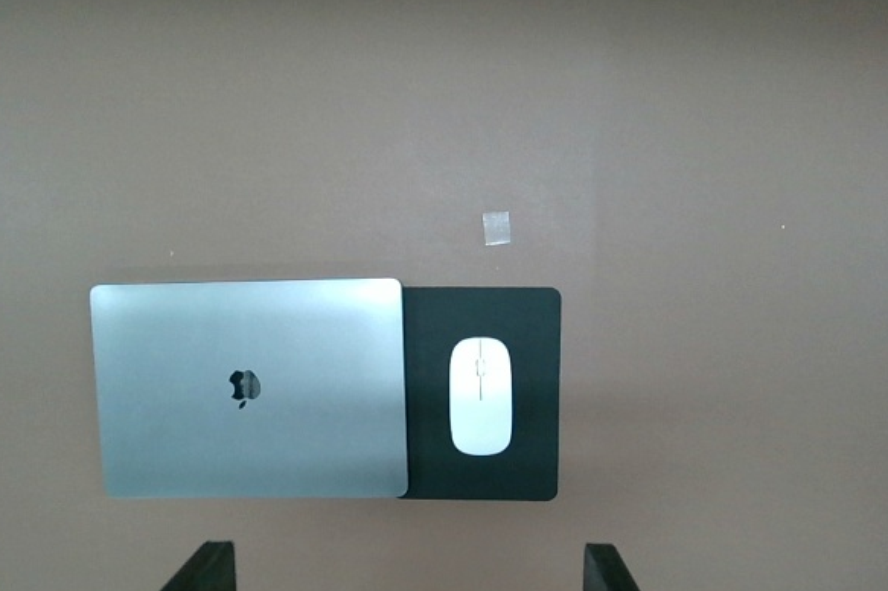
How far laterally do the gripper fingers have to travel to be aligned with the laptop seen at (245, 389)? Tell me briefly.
7.2 inches left.
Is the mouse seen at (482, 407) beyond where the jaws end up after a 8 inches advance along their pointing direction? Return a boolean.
True
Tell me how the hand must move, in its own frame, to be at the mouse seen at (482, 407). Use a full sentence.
It's 1.7 inches right, 1.7 inches down and 15.7 inches forward in the gripper's frame.
